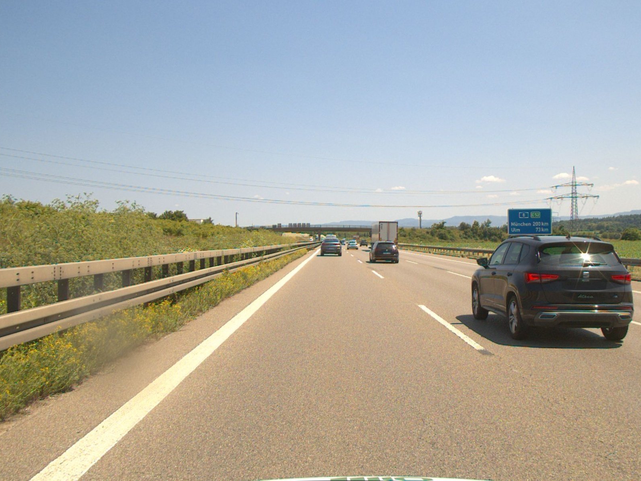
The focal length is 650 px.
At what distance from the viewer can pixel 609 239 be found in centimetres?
840

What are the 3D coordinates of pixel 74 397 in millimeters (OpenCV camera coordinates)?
(-2330, 1421, 6248)

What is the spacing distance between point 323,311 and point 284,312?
0.83m

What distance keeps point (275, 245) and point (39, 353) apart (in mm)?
31942

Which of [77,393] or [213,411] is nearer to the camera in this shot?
[213,411]

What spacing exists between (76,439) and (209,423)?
102 cm

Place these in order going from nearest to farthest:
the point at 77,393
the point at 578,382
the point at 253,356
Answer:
the point at 77,393 < the point at 578,382 < the point at 253,356

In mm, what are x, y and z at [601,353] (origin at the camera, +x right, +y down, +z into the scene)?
(3873, 1486, 8776)

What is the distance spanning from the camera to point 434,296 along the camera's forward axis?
57.5 ft

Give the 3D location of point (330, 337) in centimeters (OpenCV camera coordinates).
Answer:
(16, 144, 1009)

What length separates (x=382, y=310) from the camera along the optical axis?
14013 millimetres

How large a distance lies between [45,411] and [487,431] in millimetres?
3798

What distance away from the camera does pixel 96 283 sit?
9949 millimetres

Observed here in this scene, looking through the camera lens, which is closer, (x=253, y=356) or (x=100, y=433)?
(x=100, y=433)

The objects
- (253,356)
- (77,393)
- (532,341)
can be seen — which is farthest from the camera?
(532,341)

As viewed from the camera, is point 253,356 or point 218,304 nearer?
point 253,356

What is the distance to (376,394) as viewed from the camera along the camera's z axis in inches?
250

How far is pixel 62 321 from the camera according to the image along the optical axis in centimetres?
757

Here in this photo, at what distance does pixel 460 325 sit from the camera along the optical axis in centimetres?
1156

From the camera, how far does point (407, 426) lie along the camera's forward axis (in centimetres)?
525

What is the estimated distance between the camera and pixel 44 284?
914cm

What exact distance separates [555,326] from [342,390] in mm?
3375

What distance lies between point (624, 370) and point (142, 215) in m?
10.7
